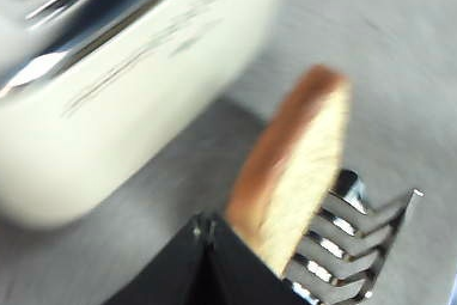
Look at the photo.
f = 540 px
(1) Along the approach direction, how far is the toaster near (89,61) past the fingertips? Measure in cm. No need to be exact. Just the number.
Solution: 13
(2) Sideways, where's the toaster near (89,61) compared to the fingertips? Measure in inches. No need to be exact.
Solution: left: 2
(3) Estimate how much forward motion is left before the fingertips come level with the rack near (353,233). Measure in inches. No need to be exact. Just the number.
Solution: 9
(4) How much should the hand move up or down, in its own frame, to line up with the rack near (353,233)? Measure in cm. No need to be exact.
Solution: down: 14
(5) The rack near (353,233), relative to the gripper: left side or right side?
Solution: right
